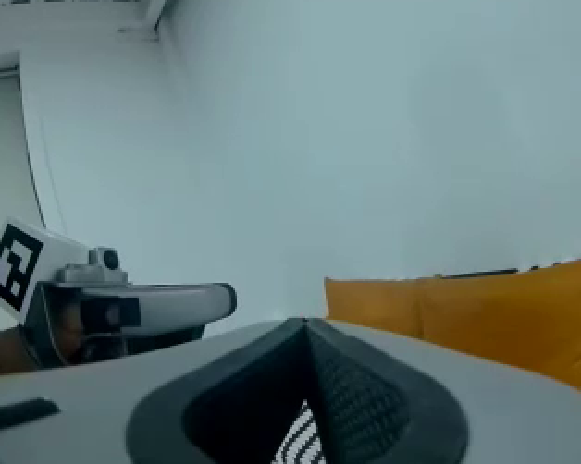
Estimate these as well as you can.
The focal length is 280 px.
viewer distance to point (113, 97) (centimetres):
149.4
point (126, 331) camera distance (centimetres):
17.0
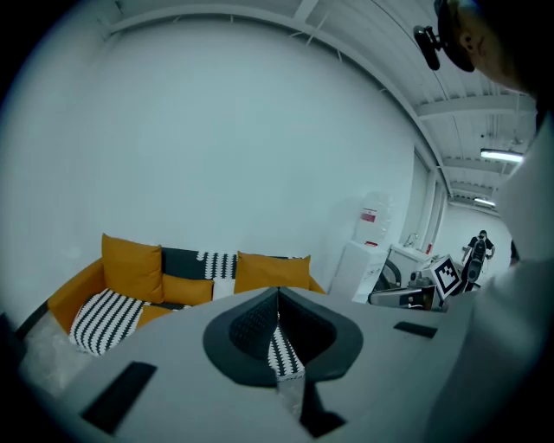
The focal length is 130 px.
viewer distance to point (275, 226) (centimetres):
94.5
point (228, 173) camera distance (centimetres):
77.4
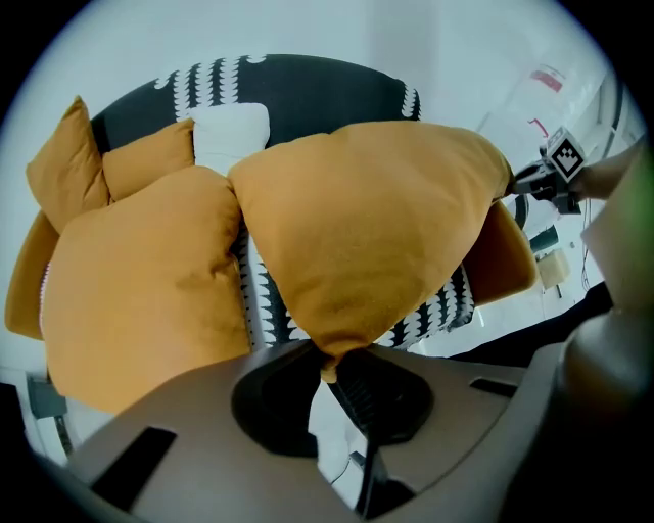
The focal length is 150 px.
viewer distance to point (213, 292) (centimetres):
13.4
point (223, 235) camera distance (centimetres):
16.4
